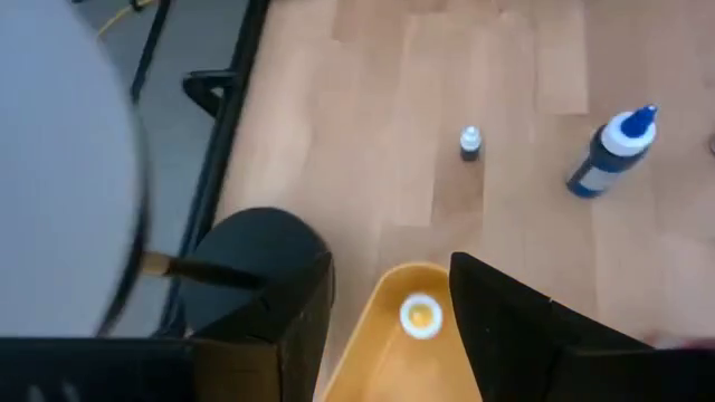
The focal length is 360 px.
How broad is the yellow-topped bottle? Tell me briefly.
Width-wise, the yellow-topped bottle comes in at 1.1 inches.

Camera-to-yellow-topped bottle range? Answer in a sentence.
The distance from the camera to the yellow-topped bottle is 9.0 inches.

